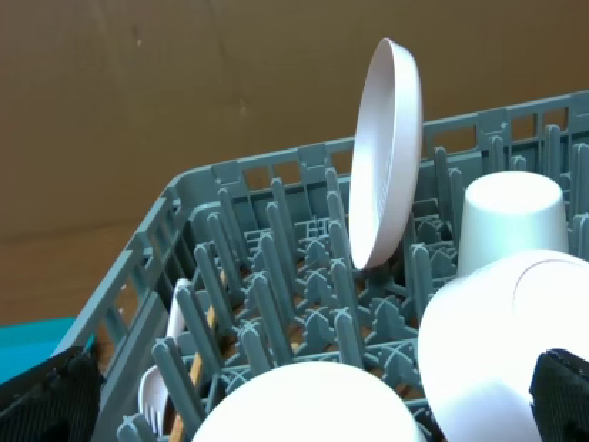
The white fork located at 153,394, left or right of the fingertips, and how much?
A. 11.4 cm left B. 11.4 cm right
A
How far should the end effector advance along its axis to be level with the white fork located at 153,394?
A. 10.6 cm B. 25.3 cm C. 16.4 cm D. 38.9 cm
C
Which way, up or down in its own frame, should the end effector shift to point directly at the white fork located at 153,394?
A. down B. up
A
